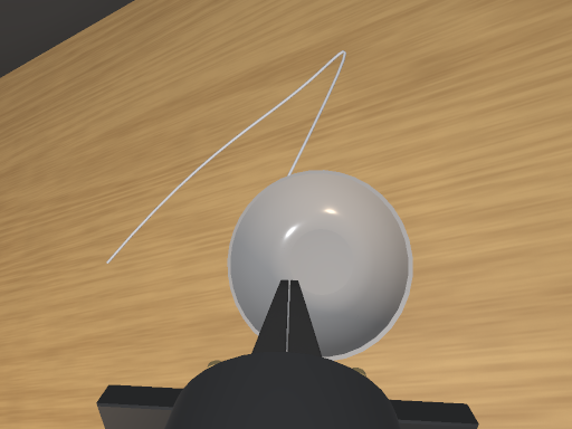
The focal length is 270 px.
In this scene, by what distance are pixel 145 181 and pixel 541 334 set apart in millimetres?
423

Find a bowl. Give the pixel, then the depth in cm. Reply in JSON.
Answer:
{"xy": [326, 257], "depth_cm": 25.1}

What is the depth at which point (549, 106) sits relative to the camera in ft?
0.73

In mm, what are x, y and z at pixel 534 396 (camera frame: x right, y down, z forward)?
(176, 128, 188)

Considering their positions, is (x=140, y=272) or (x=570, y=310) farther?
(x=140, y=272)

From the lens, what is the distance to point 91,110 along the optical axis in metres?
0.42

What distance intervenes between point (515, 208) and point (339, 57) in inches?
8.94

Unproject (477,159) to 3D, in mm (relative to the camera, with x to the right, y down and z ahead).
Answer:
(166, -48, 231)

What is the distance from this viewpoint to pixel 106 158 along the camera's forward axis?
0.38m

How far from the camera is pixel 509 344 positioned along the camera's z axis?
198 millimetres

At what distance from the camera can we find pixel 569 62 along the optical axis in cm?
22.5

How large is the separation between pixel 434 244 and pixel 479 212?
44mm

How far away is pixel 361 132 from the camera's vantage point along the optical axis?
0.886 feet

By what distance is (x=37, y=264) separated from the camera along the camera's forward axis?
1.257 feet

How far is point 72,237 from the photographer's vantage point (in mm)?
372

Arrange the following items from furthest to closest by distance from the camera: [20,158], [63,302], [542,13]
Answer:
[20,158] → [63,302] → [542,13]

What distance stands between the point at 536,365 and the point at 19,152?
72.5cm
